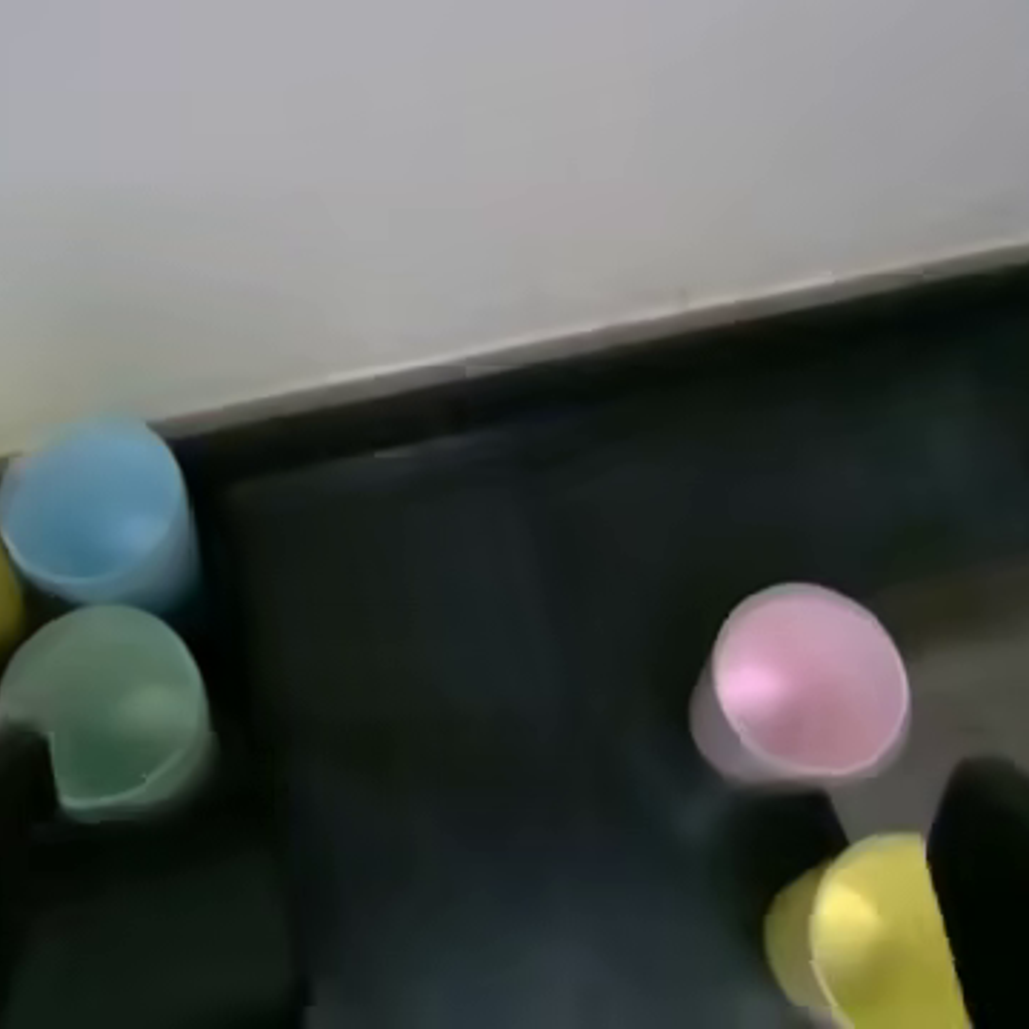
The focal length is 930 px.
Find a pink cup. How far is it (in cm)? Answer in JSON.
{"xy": [804, 681], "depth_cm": 39.6}
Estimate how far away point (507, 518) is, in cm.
49.0
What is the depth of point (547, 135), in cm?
35.1
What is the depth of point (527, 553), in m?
0.482
